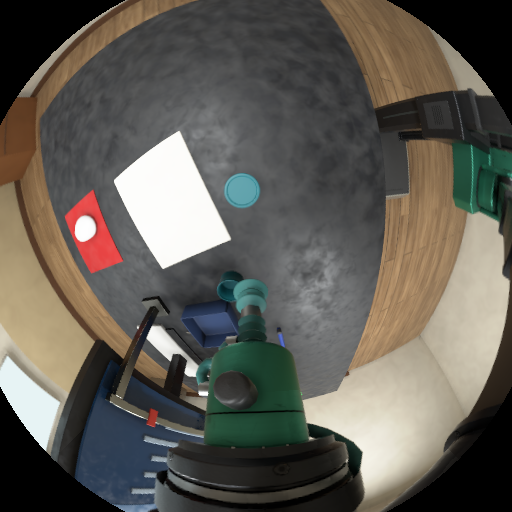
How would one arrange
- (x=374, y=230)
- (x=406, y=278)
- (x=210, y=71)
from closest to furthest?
(x=210, y=71), (x=374, y=230), (x=406, y=278)

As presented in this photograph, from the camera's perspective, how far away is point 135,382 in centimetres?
28.3

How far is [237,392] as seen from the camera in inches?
1.46

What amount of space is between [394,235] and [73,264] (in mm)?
3354

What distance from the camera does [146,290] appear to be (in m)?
0.438

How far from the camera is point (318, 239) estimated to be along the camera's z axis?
384mm

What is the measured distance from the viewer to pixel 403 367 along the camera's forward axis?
201.6 cm

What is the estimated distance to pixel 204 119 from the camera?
25.2 cm

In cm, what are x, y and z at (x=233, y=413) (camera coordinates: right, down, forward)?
(-0.7, 5.0, 3.8)

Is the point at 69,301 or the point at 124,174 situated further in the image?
the point at 69,301

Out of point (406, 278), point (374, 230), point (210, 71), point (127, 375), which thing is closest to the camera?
point (210, 71)

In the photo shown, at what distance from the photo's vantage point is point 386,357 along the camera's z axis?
2.392 meters

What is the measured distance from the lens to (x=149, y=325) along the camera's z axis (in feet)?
1.280

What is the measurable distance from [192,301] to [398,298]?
2.304 metres

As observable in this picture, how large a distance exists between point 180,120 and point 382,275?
188.0cm

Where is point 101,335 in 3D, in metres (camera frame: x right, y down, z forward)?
(-2.535, 1.304, 1.817)

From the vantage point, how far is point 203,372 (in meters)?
0.070

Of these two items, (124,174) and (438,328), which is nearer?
(124,174)

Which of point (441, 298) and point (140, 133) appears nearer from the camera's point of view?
point (140, 133)

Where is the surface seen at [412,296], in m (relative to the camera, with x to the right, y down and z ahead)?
(2.131, 0.552, 1.630)

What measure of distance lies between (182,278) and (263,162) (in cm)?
33.7

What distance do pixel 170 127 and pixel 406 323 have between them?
345.8cm

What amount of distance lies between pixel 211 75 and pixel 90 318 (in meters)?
3.071
